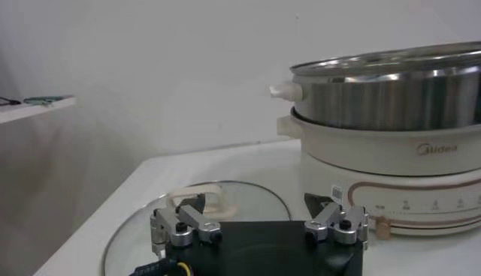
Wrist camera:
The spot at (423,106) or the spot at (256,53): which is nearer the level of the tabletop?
the spot at (423,106)

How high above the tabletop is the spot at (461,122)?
6.2 inches

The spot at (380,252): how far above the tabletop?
0.0 inches

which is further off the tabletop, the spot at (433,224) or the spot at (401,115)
the spot at (401,115)

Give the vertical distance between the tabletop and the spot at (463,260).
0.0 inches

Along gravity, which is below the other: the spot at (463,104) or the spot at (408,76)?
the spot at (463,104)

